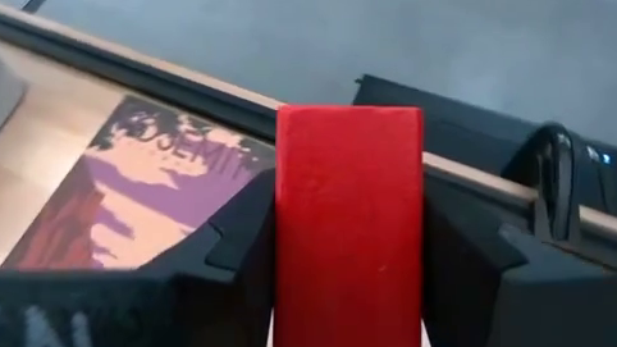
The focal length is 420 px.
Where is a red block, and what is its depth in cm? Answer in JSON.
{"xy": [348, 146], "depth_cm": 8.4}
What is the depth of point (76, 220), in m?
0.292
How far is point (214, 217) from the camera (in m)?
0.080
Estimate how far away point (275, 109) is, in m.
0.311
